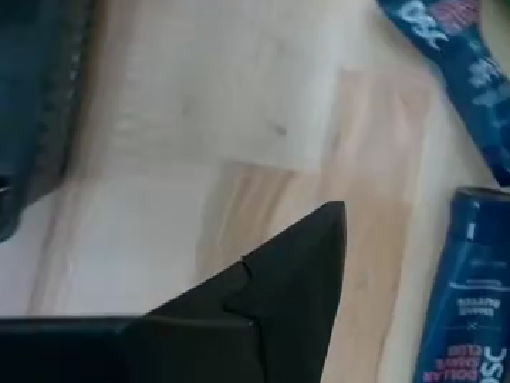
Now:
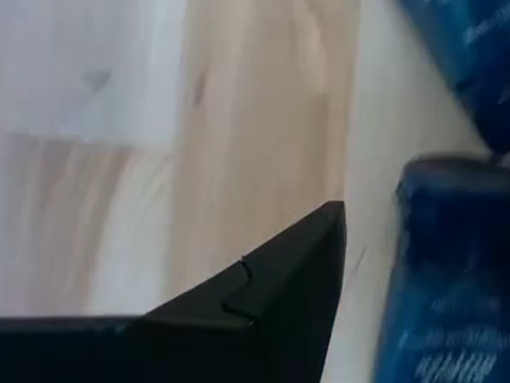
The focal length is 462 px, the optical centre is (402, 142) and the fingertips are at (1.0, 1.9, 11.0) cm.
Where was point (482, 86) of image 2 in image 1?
[501, 150]
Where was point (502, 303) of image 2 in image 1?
[507, 265]
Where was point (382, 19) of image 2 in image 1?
[442, 110]
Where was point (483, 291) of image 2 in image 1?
[497, 257]
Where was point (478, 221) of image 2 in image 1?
[498, 219]
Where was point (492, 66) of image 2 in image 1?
[505, 142]
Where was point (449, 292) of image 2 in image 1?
[477, 256]
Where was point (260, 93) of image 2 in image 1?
[370, 145]
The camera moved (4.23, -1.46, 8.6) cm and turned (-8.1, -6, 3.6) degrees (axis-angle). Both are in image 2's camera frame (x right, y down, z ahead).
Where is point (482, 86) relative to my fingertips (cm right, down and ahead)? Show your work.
Match in image 1: (501, 150)
Lens distortion: small
Without the rotation = (501, 150) rotated by (8.1, 6, -3.6) degrees = (552, 76)
Disparity in x = 552 - 482 = 70 px
Pixels from centre = 552 - 402 = 150 px
Depth = (focal length × move right - pixels from centre × move ahead) / disparity = (462 × 4.23 - 150 × 8.6) / 70 = (1954.26 - 1290) / 70 = 664.26 / 70 = 9.5 cm
Right of the camera = (x - centre x) × depth / focal length = (482 - 402) × 9.5 / 462 = 1.6 cm
Down from the camera = (y - centre y) × depth / focal length = (86 - 142) × 9.5 / 462 = -1.2 cm
Offset = (right, down, depth) - fingertips = (1.6, -1.2, 9.5) - (1.0, 1.9, 11.0) = (0.6, -3.1, -1.5) cm
If I closed now, would that point be between the fingertips? no
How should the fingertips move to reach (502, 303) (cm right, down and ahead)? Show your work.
Match in image 1: (507, 265)
Lens distortion: small
Without the rotation = (507, 265) rotated by (8.1, 6, -3.6) degrees = (561, 191)
Disparity in y = 191 - 303 = -112 px
Pixels from centre = 191 - 142 = 49 px
Depth = (focal length × move down - pixels from centre × move ahead) / disparity = (462 × (-1.46) - 49 × 8.6) / (-112) = (-674.52 - 421.4) / (-112) = -1095.92 / (-112) = 9.8 cm
Right of the camera = (x - centre x) × depth / focal length = (502 - 402) × 9.8 / 462 = 2.1 cm
Down from the camera = (y - centre y) × depth / focal length = (303 - 142) × 9.8 / 462 = 3.4 cm
Offset = (right, down, depth) - fingertips = (2.1, 3.4, 9.8) - (1.0, 1.9, 11.0) = (1.1, 1.5, -1.2) cm
If I closed now, would that point be between the fingertips? maybe
